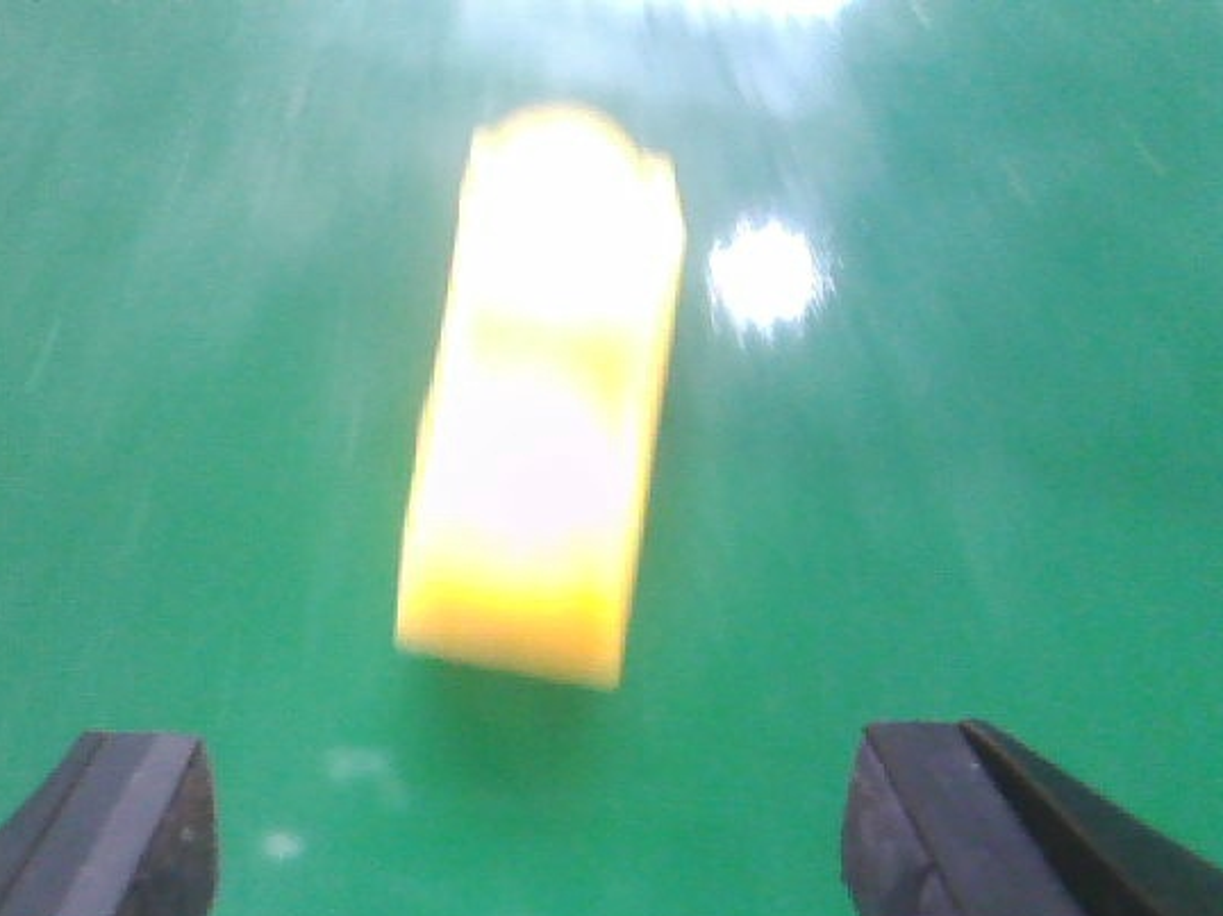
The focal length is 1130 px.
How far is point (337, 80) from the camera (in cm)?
20.8
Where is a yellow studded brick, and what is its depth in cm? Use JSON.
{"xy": [539, 410], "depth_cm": 17.2}
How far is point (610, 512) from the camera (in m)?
0.175
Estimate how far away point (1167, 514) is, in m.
0.198
